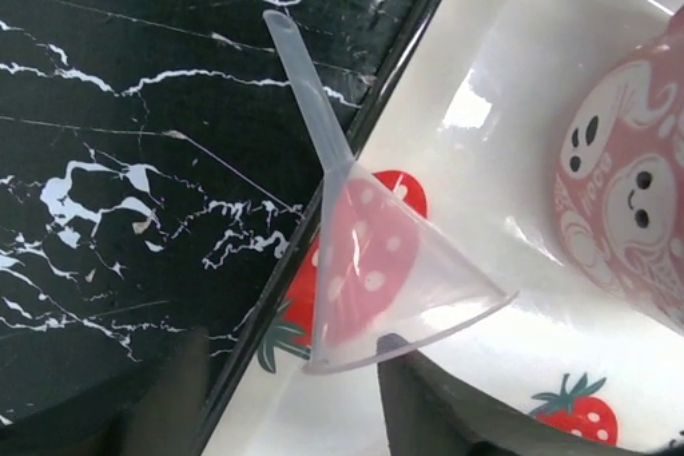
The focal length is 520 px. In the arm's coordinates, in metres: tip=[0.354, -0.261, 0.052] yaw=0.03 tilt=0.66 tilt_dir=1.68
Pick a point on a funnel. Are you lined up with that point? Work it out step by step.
Funnel: at (392, 278)
Going straight down, the gripper lands at: (296, 319)
Gap right in the picture: about 0.027 m
Gap up in the picture: about 0.022 m
Picture right, in the arm's axes = (cos(yaw), sin(yaw)) = (cos(0.03), sin(0.03)) = (1.000, 0.030)
Picture up, in the arm's axes = (-sin(yaw), cos(yaw)) = (-0.030, 1.000)
Move = gap right * picture right + gap up * picture up = 0.027 * (1.000, 0.030) + 0.022 * (-0.030, 1.000) = (0.026, 0.023) m
Target = tip + move = (0.354, -0.261) + (0.026, 0.023) = (0.380, -0.238) m
Distance to move = sqrt(0.026^2 + 0.023^2) = 0.035 m
Lined up (within 0.02 m)? 0.035 >= 0.02, so no
